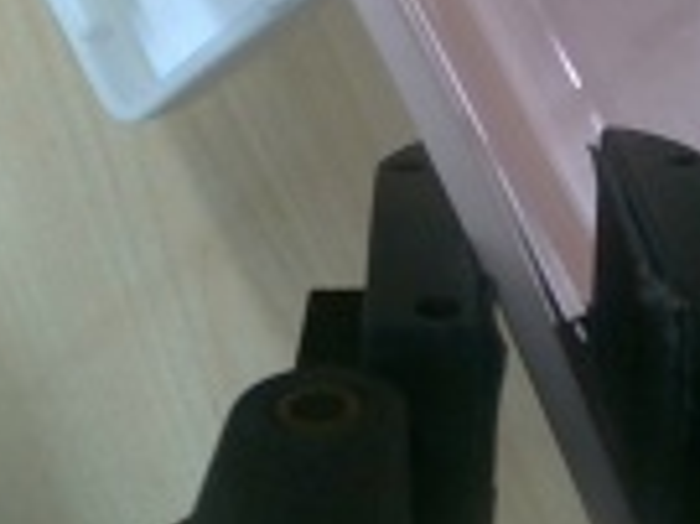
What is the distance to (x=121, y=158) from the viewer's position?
21.7cm

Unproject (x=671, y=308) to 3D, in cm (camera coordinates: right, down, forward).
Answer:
(2.3, 0.3, 8.0)

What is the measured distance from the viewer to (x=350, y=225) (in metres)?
0.21

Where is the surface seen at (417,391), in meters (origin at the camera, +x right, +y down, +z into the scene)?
(0.005, 0.009, 0.081)

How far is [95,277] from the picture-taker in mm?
221

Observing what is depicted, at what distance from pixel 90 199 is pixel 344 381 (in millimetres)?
152

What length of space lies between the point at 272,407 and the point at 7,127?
6.37 inches

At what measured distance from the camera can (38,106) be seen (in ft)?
0.72

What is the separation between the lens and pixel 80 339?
0.22 m

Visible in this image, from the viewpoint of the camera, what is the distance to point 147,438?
22.2 centimetres

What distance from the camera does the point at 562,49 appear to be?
19.6 centimetres

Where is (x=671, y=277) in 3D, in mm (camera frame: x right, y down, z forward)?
(24, 1, 83)

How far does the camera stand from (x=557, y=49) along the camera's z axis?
0.643ft

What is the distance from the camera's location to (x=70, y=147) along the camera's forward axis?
0.22 meters

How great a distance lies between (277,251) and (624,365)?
128 mm
